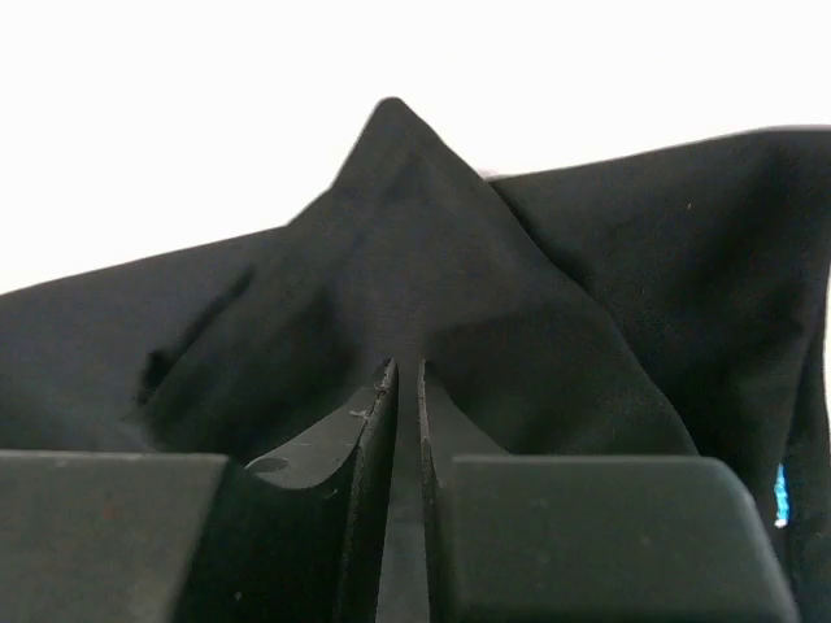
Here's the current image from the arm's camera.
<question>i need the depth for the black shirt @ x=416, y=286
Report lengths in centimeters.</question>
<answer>15.6 cm</answer>
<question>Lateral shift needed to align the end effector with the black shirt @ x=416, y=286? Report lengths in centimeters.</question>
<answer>0.2 cm right</answer>
